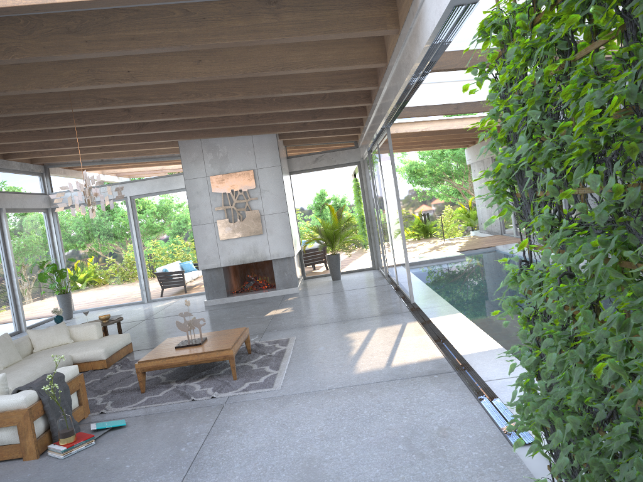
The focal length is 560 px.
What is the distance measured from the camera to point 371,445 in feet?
12.5

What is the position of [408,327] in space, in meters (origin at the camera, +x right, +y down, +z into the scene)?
(1.11, 1.10, 7.11)

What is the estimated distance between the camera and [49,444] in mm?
4668

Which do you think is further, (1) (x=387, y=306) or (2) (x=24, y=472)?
(1) (x=387, y=306)

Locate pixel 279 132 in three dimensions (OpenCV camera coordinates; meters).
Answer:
(-0.83, -2.13, 10.94)

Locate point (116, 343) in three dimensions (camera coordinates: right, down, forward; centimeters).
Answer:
(-281, 141, 763)

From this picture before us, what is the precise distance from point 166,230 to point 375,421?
10.6 meters

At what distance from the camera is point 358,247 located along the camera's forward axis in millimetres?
13757

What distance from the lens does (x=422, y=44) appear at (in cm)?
420

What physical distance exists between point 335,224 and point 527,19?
10.5 metres

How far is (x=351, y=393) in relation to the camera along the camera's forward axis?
194 inches

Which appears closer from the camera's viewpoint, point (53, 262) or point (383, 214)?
point (383, 214)

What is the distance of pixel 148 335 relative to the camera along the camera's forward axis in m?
9.30

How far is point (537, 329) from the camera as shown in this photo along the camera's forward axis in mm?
2369

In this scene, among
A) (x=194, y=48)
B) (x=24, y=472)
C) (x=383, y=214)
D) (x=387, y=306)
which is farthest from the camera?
(x=383, y=214)

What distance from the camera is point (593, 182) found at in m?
1.52

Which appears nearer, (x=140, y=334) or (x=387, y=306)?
(x=387, y=306)

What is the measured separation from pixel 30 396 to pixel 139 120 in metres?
5.13

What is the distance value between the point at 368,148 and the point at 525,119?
360 inches

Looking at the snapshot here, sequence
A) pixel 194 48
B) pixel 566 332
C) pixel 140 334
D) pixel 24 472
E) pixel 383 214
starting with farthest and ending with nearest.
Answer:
pixel 383 214
pixel 140 334
pixel 194 48
pixel 24 472
pixel 566 332

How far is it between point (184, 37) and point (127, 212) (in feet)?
31.2

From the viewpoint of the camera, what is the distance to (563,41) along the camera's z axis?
1.80 meters

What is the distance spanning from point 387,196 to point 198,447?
657 cm
